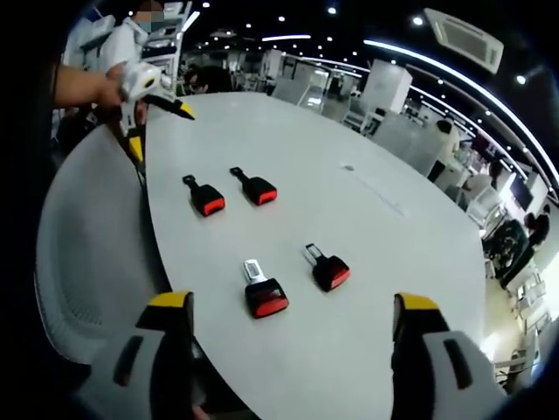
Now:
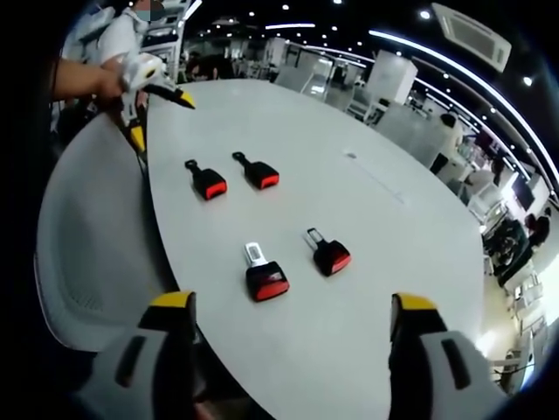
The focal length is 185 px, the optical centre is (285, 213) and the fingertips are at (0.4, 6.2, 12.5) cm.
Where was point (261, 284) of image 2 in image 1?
[261, 300]
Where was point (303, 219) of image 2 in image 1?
[301, 233]
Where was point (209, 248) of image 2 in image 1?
[207, 265]
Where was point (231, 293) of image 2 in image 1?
[231, 310]
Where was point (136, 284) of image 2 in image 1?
[135, 297]
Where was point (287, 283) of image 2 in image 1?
[287, 299]
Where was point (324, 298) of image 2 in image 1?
[324, 313]
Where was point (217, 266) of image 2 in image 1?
[216, 283]
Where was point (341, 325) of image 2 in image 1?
[341, 338]
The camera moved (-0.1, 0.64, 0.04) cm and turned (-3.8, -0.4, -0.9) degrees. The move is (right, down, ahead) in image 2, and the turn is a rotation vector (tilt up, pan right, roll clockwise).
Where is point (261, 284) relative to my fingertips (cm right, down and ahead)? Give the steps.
In image 1: (261, 300)
Lens distortion: small
Without the rotation = (261, 300) rotated by (3.8, 0.4, 0.9) degrees = (262, 285)
Parallax in x = 262 - 261 = 1 px, too small to triangulate
Depth ≈ 22.3 cm
Right of the camera ≈ -3.0 cm
Down from the camera ≈ 9.0 cm
Offset = (right, down, depth) - fingertips = (-3.0, 9.0, 22.3) - (0.4, 6.2, 12.5) = (-3.4, 2.8, 9.8) cm
Is that point where the fingertips would close? no
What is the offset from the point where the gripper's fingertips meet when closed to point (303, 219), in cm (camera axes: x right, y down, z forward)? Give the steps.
In image 1: (301, 233)
Lens distortion: small
Without the rotation = (301, 233) rotated by (3.8, 0.4, 0.9) degrees = (302, 221)
Parallax in y = 221 - 219 = 2 px, too small to triangulate
Depth ≈ 34.6 cm
Right of the camera = (x - centre x) × depth / focal length = (303 - 285) × 34.6 / 185 = 3.4 cm
Down from the camera = (y - centre y) × depth / focal length = (219 - 213) × 34.6 / 185 = 1.1 cm
Offset = (right, down, depth) - fingertips = (3.4, 1.1, 34.6) - (0.4, 6.2, 12.5) = (3.0, -5.1, 22.1) cm
Is that point where the fingertips would close? no
